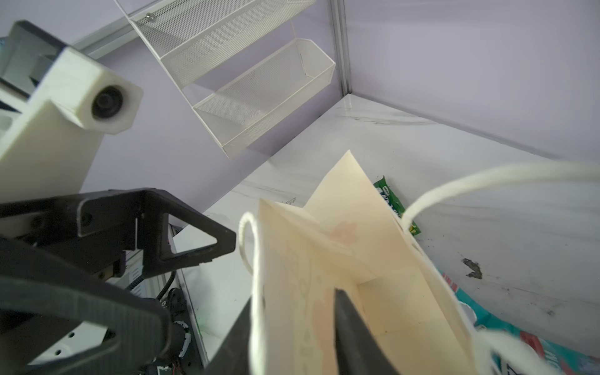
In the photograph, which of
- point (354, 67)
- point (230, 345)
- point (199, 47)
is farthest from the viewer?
point (354, 67)

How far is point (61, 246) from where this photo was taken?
0.115 metres

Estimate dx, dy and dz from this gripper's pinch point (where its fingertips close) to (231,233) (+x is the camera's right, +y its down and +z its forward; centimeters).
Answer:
(-5.1, -1.2, 7.4)

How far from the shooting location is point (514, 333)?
266mm

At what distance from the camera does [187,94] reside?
47.6 centimetres

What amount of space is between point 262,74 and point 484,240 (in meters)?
0.568

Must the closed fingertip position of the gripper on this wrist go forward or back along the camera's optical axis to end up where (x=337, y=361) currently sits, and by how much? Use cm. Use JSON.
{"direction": "back", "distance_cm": 2.1}

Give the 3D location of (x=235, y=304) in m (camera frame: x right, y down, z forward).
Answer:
(-0.121, 0.230, 0.420)

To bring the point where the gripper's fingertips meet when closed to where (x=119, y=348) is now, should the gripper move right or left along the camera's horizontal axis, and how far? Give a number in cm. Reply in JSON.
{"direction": "left", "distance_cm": 5.8}

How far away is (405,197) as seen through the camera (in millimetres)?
448

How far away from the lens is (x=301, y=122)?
0.707 m

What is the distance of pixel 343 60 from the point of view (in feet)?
2.274

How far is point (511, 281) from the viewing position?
315mm

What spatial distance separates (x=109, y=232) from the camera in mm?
143

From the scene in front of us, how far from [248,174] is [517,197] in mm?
632

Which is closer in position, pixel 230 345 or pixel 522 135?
pixel 230 345

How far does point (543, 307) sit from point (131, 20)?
0.748 meters

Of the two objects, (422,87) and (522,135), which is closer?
(522,135)

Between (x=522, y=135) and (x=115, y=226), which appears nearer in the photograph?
(x=115, y=226)

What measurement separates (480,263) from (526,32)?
37.1 cm

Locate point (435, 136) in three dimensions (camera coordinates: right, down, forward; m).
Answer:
(0.342, -0.104, 0.517)

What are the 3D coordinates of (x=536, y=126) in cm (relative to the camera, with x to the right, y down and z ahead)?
(47.2, -10.2, 41.3)

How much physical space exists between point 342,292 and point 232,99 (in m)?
0.526

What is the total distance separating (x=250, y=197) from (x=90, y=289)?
519 millimetres

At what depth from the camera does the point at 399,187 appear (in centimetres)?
46.5

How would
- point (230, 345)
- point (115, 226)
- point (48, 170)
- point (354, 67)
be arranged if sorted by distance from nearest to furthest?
1. point (230, 345)
2. point (48, 170)
3. point (115, 226)
4. point (354, 67)

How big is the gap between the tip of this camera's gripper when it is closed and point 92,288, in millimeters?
74
